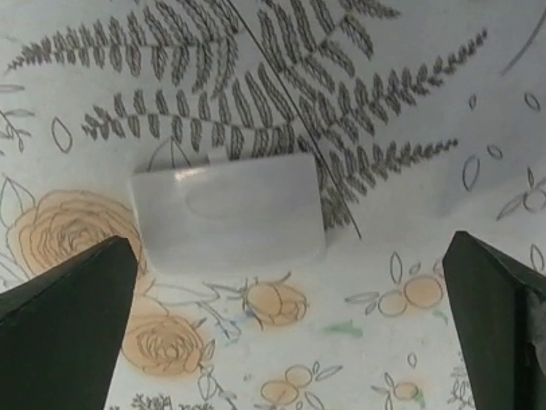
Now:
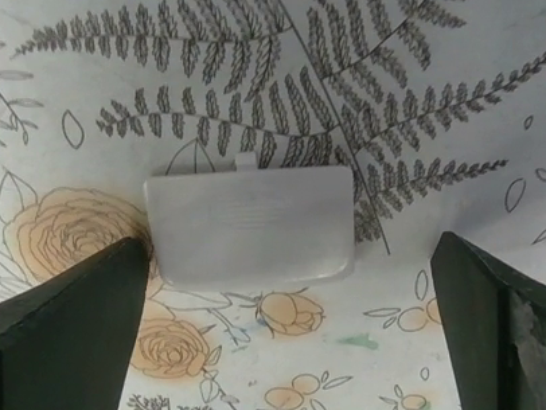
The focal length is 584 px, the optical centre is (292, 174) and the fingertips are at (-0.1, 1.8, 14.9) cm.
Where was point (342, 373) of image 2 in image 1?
[332, 362]
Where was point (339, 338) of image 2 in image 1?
[325, 326]
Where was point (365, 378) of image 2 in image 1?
[354, 367]
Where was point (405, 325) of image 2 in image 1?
[386, 310]
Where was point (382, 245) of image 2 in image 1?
[353, 230]
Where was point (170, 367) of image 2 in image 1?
[168, 364]
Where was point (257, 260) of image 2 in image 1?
[237, 250]
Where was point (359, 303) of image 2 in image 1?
[339, 289]
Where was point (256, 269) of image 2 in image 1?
[237, 259]
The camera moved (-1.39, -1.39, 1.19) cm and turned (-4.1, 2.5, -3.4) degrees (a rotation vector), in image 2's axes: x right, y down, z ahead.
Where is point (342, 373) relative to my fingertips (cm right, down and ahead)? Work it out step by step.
Match in image 1: (332, 362)
Lens distortion: small
With the camera's turn undone = (332, 362) rotated by (4.1, -2.5, 3.4) degrees = (296, 318)
Shift in y = 318 - 373 = -55 px
Pixels from centre = 318 - 174 = 144 px
Depth = (focal length * move down - pixels from centre * move ahead) / shift = (584 * (-1.39) - 144 * 1.19) / (-55) = (-811.76 - 171.36) / (-55) = -983.12 / (-55) = 17.9 cm
Right of the camera = (x - centre x) * depth / focal length = (342 - 292) * 17.9 / 584 = 1.5 cm
Down from the camera = (y - centre y) * depth / focal length = (373 - 174) * 17.9 / 584 = 6.1 cm
Offset = (right, down, depth) - fingertips = (1.5, 6.1, 17.9) - (-0.1, 1.8, 14.9) = (1.6, 4.3, 3.0) cm
Would the fingertips close on that exact spot? no
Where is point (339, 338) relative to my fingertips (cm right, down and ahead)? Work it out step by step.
Match in image 1: (325, 326)
Lens distortion: small
With the camera's turn undone = (325, 326) rotated by (4.1, -2.5, 3.4) degrees = (291, 283)
Shift in y = 283 - 338 = -55 px
Pixels from centre = 283 - 174 = 109 px
Depth = (focal length * move down - pixels from centre * move ahead) / shift = (584 * (-1.39) - 109 * 1.19) / (-55) = (-811.76 - 129.71) / (-55) = -941.47 / (-55) = 17.1 cm
Right of the camera = (x - centre x) * depth / focal length = (339 - 292) * 17.1 / 584 = 1.4 cm
Down from the camera = (y - centre y) * depth / focal length = (338 - 174) * 17.1 / 584 = 4.8 cm
Offset = (right, down, depth) - fingertips = (1.4, 4.8, 17.1) - (-0.1, 1.8, 14.9) = (1.5, 3.0, 2.2) cm
Would the fingertips close on that exact spot? no
